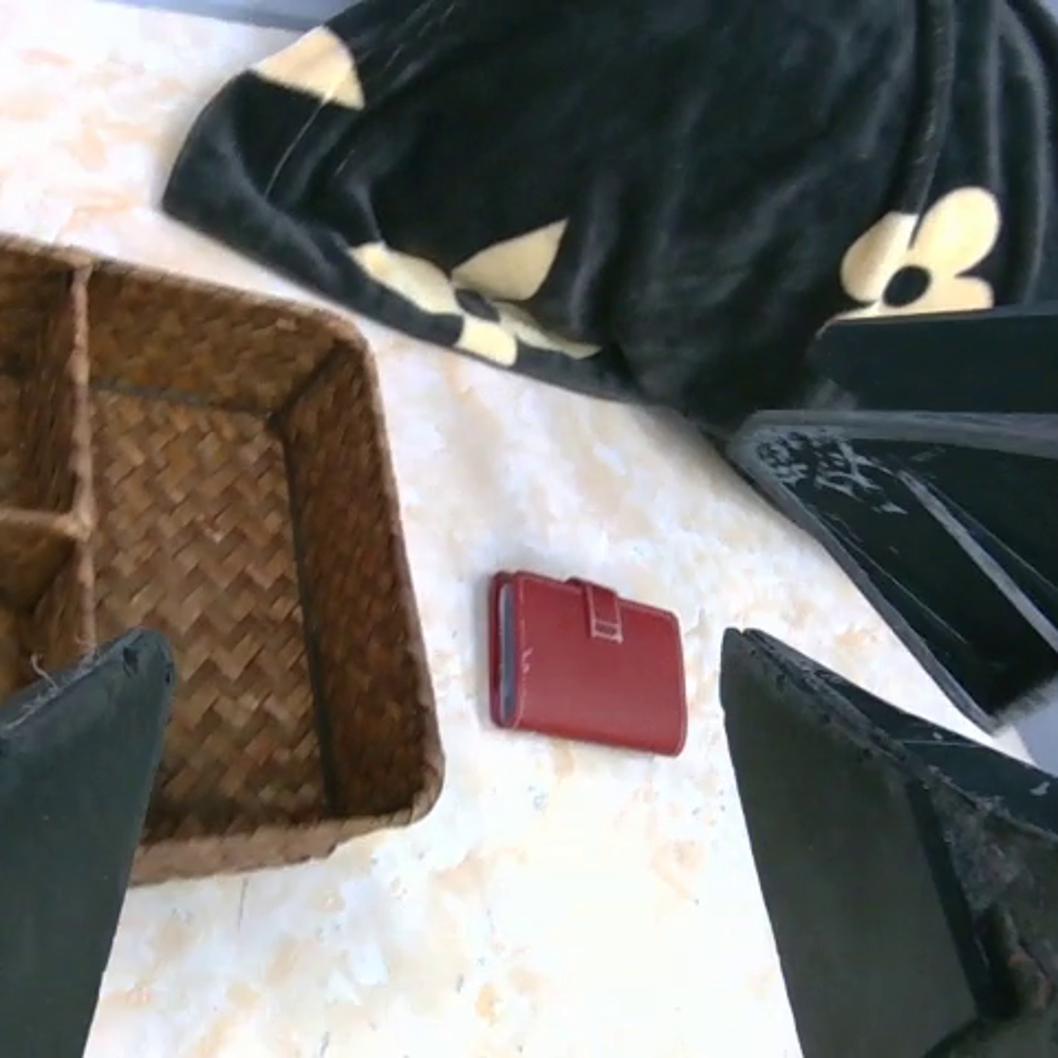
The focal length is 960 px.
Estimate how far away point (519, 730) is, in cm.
42.0
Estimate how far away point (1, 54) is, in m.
0.417
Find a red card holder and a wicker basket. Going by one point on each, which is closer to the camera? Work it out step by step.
Red card holder: at (591, 664), depth ≈ 44.4 cm
Wicker basket: at (340, 554), depth ≈ 36.7 cm
Depths: 36.7 < 44.4
Answer: wicker basket
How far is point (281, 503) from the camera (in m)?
0.406
